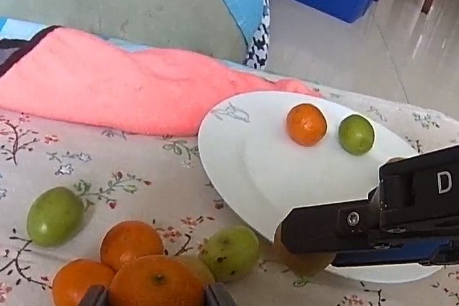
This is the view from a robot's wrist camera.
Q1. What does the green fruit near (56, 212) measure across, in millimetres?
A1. 34 millimetres

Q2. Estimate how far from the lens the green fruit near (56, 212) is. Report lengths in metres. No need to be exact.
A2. 0.25 metres

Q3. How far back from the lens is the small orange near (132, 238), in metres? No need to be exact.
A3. 0.24 metres

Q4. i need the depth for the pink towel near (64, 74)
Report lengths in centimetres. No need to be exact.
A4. 36 centimetres

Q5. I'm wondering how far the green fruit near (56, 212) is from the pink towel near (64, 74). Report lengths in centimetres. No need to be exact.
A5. 15 centimetres

